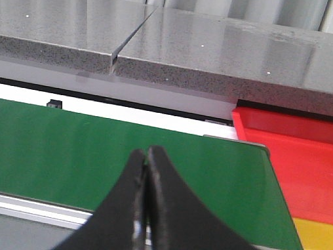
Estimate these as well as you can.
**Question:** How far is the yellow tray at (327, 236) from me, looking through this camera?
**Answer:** Approximately 33 centimetres

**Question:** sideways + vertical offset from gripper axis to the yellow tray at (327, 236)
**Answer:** Right by 18 centimetres and down by 19 centimetres

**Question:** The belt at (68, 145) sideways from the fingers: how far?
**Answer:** Left by 8 centimetres

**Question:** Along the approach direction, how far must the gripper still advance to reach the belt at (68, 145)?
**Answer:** Approximately 19 centimetres

